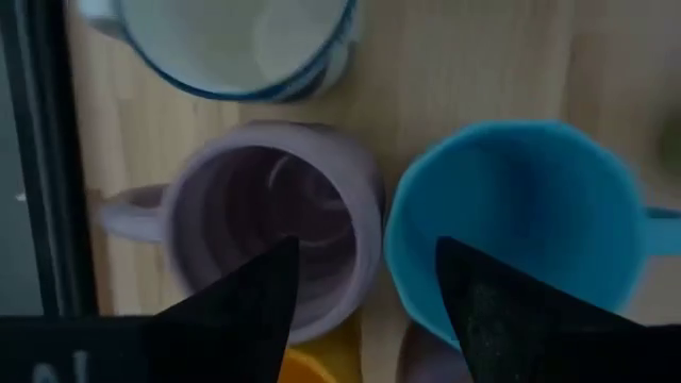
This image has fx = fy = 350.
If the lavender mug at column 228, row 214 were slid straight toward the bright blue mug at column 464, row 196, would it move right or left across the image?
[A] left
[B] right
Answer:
[B] right
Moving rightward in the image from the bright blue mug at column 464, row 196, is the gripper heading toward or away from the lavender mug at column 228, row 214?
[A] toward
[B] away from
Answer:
[B] away from
